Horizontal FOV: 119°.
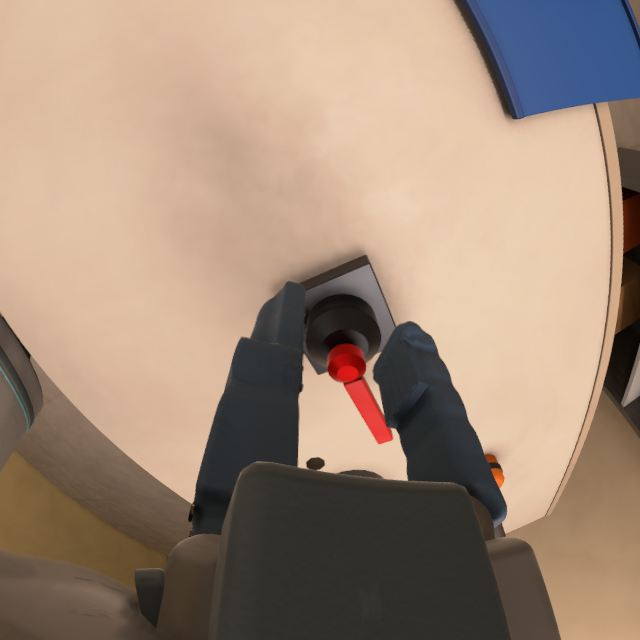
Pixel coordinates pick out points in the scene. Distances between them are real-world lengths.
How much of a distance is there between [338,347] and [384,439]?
109 mm

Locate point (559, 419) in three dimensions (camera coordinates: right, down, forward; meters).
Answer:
(0.438, 0.182, 0.424)

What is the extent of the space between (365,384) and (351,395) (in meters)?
0.015

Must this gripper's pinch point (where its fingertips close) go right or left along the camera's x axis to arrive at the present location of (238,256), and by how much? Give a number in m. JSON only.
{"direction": "left", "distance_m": 0.065}

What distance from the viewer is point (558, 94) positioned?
0.565 feet

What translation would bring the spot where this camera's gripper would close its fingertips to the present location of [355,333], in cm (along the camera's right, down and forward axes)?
(4.0, 1.4, 9.6)

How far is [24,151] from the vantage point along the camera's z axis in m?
0.195

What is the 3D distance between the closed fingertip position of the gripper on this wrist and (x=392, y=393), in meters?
0.059

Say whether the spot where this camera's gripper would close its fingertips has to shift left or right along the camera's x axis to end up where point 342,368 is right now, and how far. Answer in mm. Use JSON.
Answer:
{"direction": "right", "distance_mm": 28}

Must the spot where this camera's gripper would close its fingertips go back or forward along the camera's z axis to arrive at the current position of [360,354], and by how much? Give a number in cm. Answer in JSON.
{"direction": "forward", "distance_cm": 8.0}

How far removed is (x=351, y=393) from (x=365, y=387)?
1.2cm

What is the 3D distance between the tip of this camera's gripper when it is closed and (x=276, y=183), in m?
0.148

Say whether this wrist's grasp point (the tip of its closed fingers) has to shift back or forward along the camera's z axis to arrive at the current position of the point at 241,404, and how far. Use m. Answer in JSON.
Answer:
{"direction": "back", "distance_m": 0.081}

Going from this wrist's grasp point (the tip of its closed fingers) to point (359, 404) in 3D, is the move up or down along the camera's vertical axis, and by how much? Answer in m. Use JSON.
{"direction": "down", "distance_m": 0.072}

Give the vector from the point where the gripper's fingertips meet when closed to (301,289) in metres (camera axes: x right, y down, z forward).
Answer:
(0.003, -0.011, -0.014)

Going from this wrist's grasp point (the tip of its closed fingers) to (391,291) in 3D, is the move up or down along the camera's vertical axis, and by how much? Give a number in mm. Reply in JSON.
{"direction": "up", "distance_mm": 25}

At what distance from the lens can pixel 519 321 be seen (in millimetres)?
315

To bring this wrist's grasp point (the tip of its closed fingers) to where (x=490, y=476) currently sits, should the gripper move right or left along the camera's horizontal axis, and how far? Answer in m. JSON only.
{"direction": "right", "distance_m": 0.064}

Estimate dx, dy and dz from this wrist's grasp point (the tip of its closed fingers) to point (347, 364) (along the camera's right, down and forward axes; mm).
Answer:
(31, 35, 74)

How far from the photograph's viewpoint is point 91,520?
2575 millimetres
